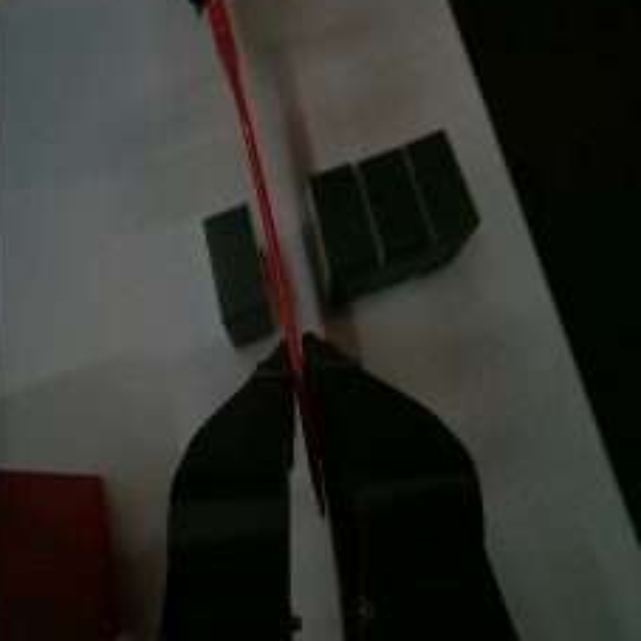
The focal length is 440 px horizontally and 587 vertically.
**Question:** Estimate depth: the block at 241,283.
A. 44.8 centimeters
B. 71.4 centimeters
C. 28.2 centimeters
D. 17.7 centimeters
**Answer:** D

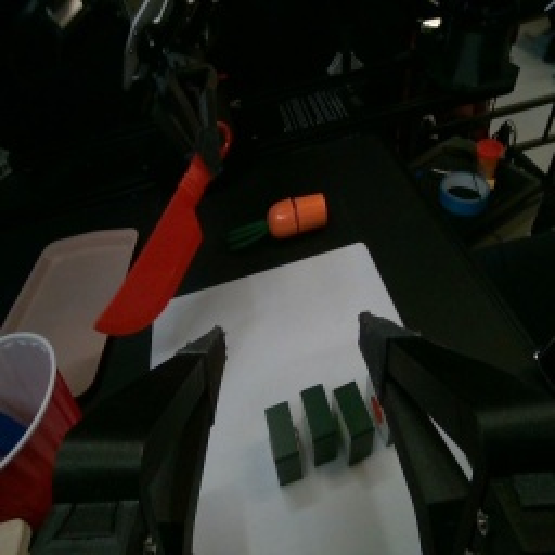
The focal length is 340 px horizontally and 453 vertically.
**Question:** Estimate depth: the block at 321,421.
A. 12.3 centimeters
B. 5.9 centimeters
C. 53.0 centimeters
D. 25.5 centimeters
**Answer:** D

